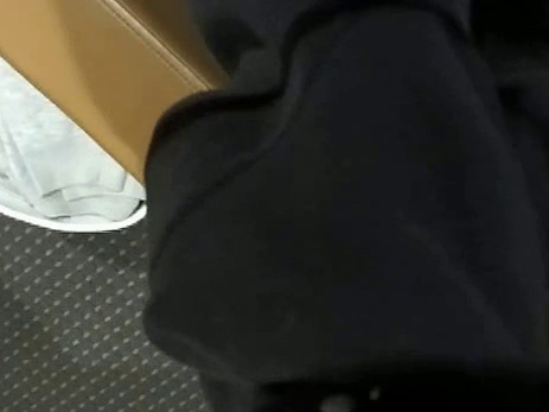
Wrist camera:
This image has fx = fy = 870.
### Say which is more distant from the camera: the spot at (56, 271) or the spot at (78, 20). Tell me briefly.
It would be the spot at (56, 271).

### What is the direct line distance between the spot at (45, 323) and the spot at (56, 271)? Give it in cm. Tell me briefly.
It's about 11 centimeters.

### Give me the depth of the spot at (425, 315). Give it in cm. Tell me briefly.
Roughly 14 centimeters from the viewpoint.

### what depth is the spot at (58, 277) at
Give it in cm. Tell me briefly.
Depth: 150 centimeters.

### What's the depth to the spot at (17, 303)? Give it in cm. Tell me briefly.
I'd estimate 154 centimeters.

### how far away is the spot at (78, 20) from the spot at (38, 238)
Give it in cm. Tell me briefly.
I'd say 88 centimeters.

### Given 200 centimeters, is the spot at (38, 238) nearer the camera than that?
Yes.

